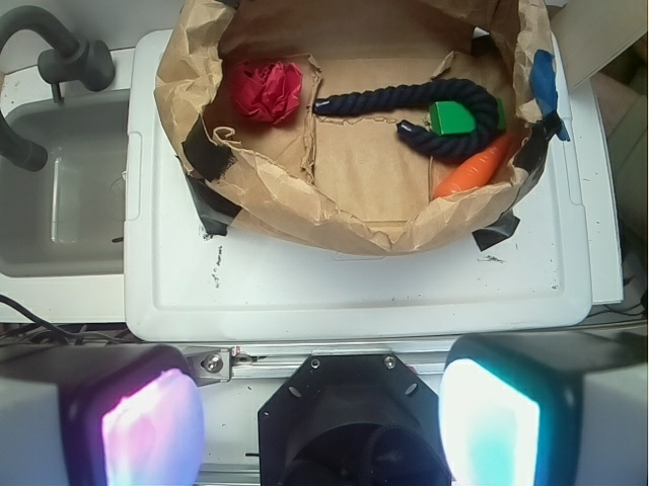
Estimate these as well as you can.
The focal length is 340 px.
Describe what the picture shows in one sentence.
An open brown paper bag holding a crumpled red item, a dark rope, a green block and an orange carrot-like object sits on a white surface beside a grey sink, with a gripper in the foreground.
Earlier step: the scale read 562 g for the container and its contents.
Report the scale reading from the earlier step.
562 g
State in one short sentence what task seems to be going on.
A gripper appears to be positioned to pick items out of an open container.
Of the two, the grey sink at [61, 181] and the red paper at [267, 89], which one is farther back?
the grey sink
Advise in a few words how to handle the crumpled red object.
Grasp it gently to avoid crushing it.
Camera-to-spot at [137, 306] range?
~0.290 m
